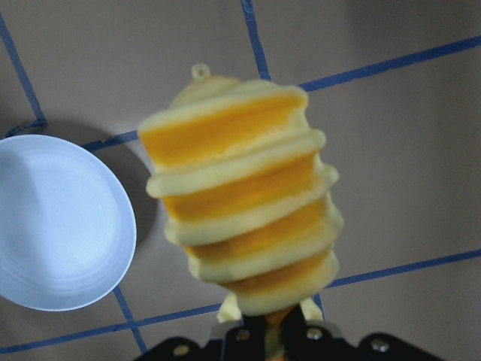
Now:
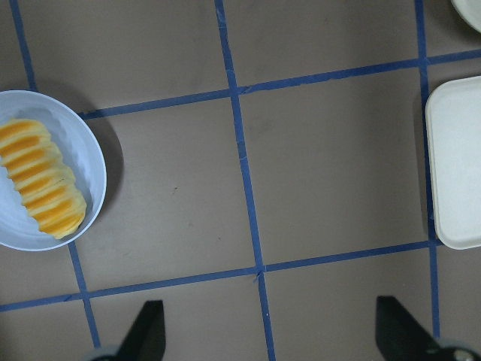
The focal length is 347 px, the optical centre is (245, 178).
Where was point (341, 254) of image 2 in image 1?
[406, 265]
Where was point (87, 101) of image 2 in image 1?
[102, 128]
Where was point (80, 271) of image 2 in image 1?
[124, 302]
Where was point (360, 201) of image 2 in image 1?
[427, 207]
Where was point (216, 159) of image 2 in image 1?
hidden
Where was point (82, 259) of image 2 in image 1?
[124, 290]
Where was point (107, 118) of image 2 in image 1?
[127, 144]
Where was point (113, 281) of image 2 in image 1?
[159, 309]
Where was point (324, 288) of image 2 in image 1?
[387, 300]
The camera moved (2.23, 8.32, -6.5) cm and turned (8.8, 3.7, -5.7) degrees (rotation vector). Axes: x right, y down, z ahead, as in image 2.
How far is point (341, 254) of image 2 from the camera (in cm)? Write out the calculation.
Same point in image 1: (406, 265)
Lens distortion: small
Corrected for the turn = (406, 265) rotated by (-8.8, -3.7, 5.7) degrees = (375, 336)
Shift in y = 336 − 254 = 82 px
Pixels from centre = 336 − 178 = 158 px
Depth = (focal length × move down − pixels from centre × move ahead) ÷ shift = (347 × 8.32 − 158 × (-6.5)) ÷ 82 = (2887.04 − (-1027)) ÷ 82 = 3914.04 ÷ 82 = 47.7 cm
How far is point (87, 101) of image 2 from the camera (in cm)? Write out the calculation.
Same point in image 1: (102, 128)
Lens distortion: small
Corrected for the turn = (102, 128) rotated by (-8.8, -3.7, 5.7) degrees = (80, 166)
Shift in y = 166 − 101 = 65 px
Pixels from centre = 166 − 178 = -12 px
Depth = (focal length × move down − pixels from centre × move ahead) ÷ shift = (347 × 8.32 − (-12) × (-6.5)) ÷ 65 = (2887.04 − 78) ÷ 65 = 2809.04 ÷ 65 = 43.2 cm
